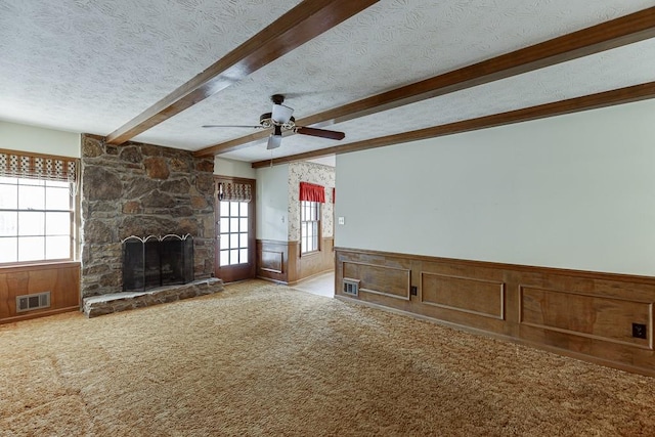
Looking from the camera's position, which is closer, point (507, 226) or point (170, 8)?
point (170, 8)

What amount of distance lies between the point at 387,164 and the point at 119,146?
4.13 meters

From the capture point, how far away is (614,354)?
3.06 meters

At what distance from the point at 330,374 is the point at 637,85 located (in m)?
3.72

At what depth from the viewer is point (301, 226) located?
6.78m

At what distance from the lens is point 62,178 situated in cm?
454

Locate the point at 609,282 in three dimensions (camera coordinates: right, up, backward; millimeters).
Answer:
(2732, -625, -3092)

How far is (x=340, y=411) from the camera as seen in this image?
2.30m

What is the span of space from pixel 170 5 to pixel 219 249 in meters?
5.11

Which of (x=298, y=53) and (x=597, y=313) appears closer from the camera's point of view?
(x=298, y=53)

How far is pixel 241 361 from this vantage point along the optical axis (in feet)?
10.0

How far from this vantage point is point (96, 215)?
15.4 feet

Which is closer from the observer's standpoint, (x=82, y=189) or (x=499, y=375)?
(x=499, y=375)

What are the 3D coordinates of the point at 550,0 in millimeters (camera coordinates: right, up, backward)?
(1206, 1181, -1729)

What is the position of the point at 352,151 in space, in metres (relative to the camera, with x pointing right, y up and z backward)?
(0.41, 1.08, -5.17)

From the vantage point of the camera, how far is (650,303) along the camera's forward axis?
2.91m

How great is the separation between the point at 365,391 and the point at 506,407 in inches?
41.0

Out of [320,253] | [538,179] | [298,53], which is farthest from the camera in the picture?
[320,253]

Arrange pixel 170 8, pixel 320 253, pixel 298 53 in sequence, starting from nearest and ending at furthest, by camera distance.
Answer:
pixel 170 8, pixel 298 53, pixel 320 253

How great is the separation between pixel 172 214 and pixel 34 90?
2.74m

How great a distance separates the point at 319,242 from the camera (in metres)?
7.48

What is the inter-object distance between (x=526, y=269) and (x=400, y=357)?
5.72ft

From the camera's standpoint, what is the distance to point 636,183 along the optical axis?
297cm
